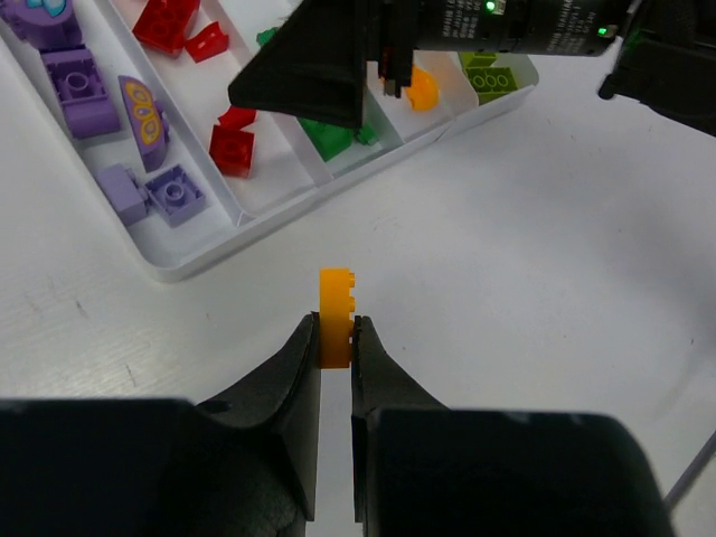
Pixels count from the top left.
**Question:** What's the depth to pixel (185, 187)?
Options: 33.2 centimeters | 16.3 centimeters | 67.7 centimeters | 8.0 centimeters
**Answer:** 33.2 centimeters

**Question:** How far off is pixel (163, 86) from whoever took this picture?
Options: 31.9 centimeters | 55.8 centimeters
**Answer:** 31.9 centimeters

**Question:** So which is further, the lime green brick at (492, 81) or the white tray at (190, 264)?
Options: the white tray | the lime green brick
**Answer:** the lime green brick

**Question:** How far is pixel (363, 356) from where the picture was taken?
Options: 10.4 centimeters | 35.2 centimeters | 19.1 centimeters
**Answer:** 10.4 centimeters

